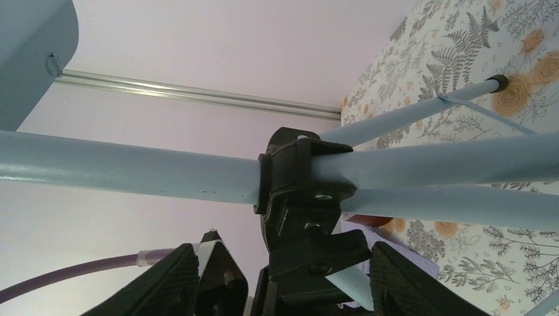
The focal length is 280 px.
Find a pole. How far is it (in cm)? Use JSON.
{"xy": [41, 159], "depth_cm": 10.3}
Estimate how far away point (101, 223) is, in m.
0.662
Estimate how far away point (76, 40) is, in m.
0.258
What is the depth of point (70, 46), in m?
0.250
